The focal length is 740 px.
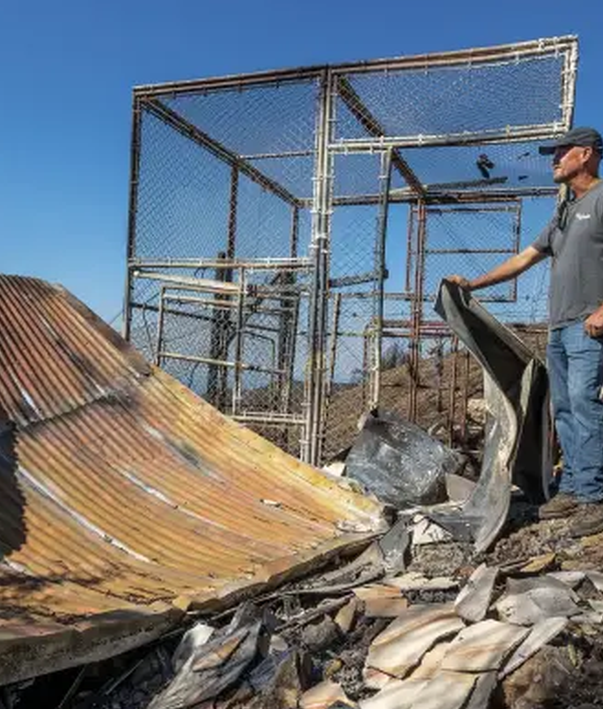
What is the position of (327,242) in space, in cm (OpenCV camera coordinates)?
(23, -96, 648)

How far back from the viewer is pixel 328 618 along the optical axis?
3293 mm

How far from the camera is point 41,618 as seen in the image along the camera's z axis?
3.11m

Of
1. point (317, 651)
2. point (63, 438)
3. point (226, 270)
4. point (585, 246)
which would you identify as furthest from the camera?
point (226, 270)

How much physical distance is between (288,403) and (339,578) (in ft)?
12.5

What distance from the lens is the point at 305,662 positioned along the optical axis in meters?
2.74

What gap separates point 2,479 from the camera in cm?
437

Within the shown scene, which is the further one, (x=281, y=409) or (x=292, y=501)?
(x=281, y=409)

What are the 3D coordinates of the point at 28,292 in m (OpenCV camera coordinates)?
(-2.11, -0.47, 5.84)

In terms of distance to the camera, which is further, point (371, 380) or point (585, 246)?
point (371, 380)

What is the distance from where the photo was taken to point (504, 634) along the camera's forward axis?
2.52 metres

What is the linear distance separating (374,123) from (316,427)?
3013mm

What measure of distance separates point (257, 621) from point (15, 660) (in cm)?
103

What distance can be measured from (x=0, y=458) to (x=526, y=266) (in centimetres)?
339

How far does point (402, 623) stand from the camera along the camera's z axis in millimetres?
2956

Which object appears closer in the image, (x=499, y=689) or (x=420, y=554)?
(x=499, y=689)

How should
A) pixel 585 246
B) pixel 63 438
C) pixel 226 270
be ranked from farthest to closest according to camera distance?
pixel 226 270 > pixel 63 438 > pixel 585 246

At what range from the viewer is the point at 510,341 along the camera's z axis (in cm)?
448

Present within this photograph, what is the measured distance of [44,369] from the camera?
5367mm

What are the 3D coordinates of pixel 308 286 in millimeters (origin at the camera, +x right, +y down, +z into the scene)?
(69, -589, 6540)

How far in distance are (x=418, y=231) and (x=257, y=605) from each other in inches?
294

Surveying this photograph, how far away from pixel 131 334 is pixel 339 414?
807 centimetres

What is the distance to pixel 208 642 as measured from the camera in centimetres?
332
